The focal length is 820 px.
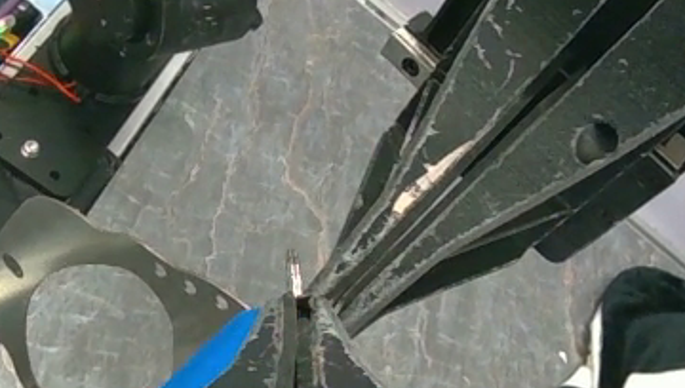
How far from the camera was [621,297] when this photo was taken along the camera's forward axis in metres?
0.714

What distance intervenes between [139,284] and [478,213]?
357 mm

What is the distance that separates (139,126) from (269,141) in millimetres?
100

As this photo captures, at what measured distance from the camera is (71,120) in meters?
0.500

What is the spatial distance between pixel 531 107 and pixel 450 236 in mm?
32

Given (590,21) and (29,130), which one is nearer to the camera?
(590,21)

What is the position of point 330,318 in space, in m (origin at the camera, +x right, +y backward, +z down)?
(-0.002, -0.128, 0.020)

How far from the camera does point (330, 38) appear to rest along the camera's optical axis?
2.228 ft

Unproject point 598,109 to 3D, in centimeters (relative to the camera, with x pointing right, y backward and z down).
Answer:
(5.1, -16.7, -1.7)

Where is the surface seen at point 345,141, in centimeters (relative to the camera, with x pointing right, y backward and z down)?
(0.1, -64.0, -4.0)

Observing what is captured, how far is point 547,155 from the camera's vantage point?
17.1 centimetres

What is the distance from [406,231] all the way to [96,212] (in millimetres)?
361

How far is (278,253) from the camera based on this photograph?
560 mm

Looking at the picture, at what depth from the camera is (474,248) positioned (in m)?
0.212

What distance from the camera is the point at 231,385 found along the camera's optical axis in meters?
0.098

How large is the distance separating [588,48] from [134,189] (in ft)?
1.305

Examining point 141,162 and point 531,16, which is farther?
point 141,162

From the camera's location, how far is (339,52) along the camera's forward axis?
67.9 cm

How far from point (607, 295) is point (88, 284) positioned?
0.455 m

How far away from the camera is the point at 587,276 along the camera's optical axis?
0.738 meters

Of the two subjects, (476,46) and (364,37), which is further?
(364,37)

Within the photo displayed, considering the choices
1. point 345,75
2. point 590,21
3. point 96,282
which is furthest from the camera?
point 345,75

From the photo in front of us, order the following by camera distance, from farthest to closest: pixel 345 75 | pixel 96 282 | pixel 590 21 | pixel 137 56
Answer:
pixel 345 75 → pixel 96 282 → pixel 137 56 → pixel 590 21
